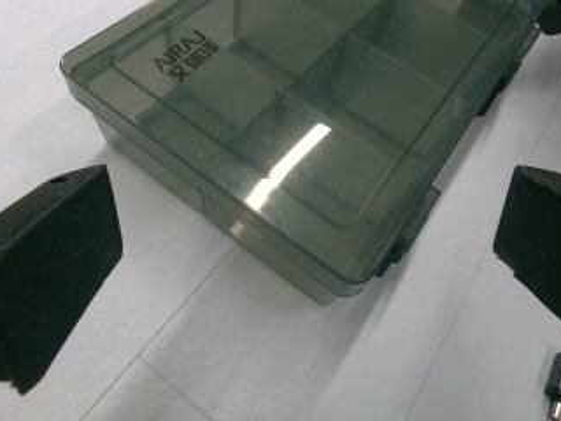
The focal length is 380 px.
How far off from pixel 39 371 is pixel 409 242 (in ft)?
0.380

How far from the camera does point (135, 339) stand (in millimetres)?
141

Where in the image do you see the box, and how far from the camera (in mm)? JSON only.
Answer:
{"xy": [297, 132], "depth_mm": 141}

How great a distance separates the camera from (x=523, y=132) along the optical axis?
0.214 metres

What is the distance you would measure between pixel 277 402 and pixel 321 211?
2.81 inches

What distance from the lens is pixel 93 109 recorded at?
0.143 metres

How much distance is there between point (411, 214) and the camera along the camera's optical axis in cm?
13.2

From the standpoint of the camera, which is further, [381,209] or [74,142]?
[74,142]

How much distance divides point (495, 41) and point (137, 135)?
16.3cm

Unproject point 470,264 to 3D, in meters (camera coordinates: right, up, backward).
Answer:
(0.086, -0.024, -0.172)

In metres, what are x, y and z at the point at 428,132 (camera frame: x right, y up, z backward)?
(0.056, 0.030, -0.144)

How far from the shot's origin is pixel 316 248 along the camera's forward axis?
0.119 m

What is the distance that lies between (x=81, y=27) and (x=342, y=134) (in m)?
0.166

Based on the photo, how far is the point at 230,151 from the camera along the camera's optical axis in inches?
5.22

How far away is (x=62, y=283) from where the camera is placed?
0.229ft

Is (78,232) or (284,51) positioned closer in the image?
(78,232)

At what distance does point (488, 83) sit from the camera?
163mm

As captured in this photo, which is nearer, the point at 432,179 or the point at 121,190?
the point at 432,179
